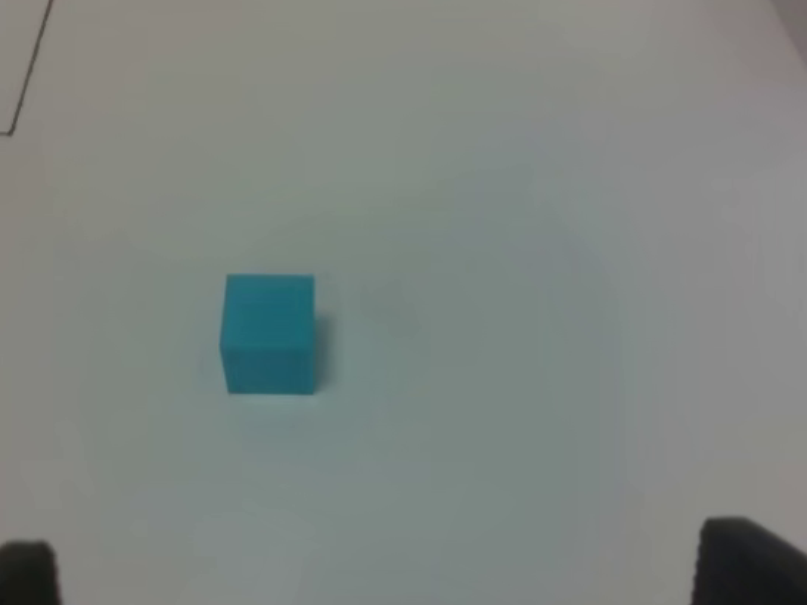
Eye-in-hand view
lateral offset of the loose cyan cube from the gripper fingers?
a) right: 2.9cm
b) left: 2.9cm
b) left: 2.9cm
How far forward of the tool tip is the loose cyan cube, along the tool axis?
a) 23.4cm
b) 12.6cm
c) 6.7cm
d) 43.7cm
a) 23.4cm
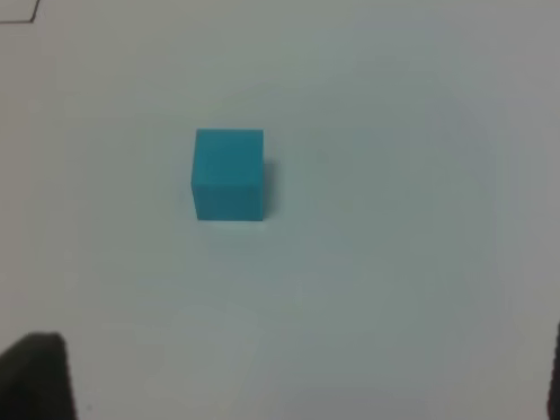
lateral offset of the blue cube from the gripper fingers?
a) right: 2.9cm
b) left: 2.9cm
b) left: 2.9cm
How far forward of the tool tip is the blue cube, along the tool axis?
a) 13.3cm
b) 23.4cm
b) 23.4cm
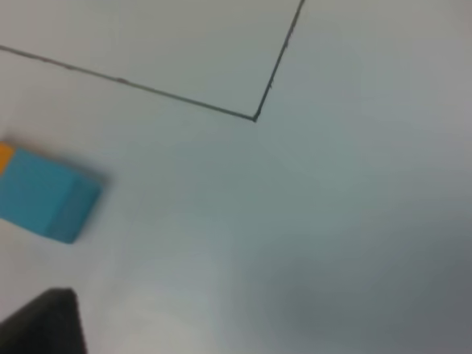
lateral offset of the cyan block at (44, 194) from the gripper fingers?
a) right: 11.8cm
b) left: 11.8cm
b) left: 11.8cm
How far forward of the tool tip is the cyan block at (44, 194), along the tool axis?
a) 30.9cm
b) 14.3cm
b) 14.3cm
